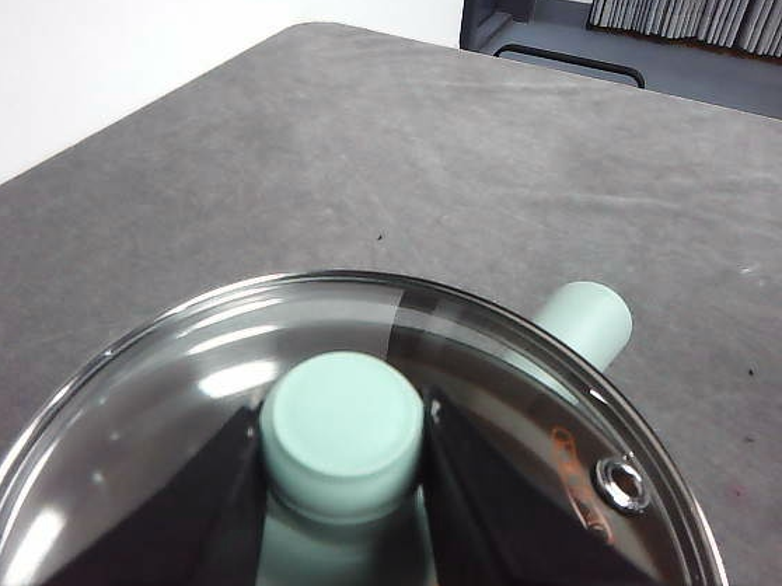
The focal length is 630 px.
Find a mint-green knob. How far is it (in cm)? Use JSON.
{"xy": [341, 418], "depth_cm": 10.9}
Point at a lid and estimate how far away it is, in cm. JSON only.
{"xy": [126, 422], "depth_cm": 16.0}
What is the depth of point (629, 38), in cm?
287.7
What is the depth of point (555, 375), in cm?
16.7
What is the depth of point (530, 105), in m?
0.64
